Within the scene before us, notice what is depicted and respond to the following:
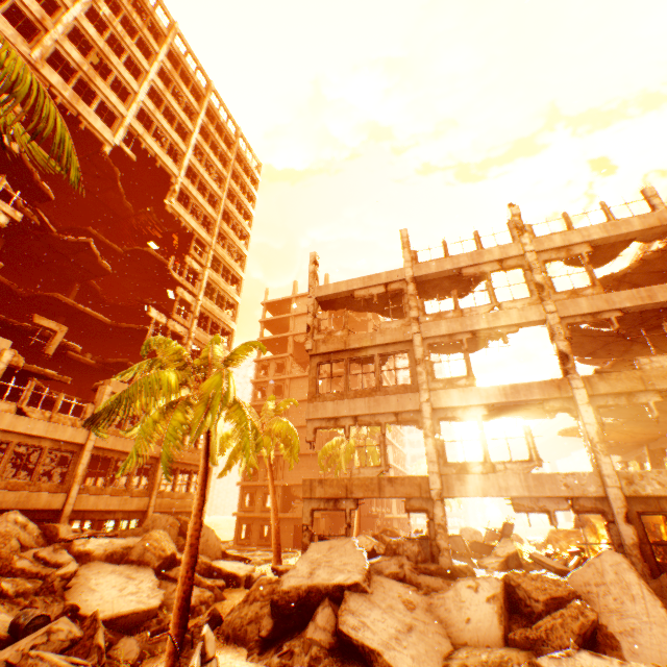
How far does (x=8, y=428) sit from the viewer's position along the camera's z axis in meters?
14.5

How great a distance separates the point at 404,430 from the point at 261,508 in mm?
46044

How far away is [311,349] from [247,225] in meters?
26.2

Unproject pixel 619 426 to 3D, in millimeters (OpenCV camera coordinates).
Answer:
(13792, 4497, 16078)

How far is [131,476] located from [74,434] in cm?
445

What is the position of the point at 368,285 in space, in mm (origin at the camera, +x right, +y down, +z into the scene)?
(1698, -2357, 16219)

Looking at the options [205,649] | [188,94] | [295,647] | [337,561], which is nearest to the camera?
[205,649]

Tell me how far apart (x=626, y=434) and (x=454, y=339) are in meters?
11.6

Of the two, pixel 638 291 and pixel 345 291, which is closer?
pixel 638 291

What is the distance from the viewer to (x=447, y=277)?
15.8m

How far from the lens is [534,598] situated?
24.4 ft

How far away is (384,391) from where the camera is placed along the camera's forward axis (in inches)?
538

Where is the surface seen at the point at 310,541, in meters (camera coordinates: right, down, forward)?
(-0.85, 7.53, 12.09)

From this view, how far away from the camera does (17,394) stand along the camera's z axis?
63.0ft

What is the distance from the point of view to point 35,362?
2241cm

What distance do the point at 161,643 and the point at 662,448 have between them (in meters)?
23.0

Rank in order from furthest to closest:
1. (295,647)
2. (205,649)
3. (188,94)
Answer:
(188,94), (295,647), (205,649)

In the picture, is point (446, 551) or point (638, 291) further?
point (638, 291)

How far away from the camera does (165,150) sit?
26.5m

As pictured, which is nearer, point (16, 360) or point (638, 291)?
point (638, 291)

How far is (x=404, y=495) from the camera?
11586mm

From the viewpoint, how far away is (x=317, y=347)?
15.6m

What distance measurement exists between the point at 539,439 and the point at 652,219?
67913mm
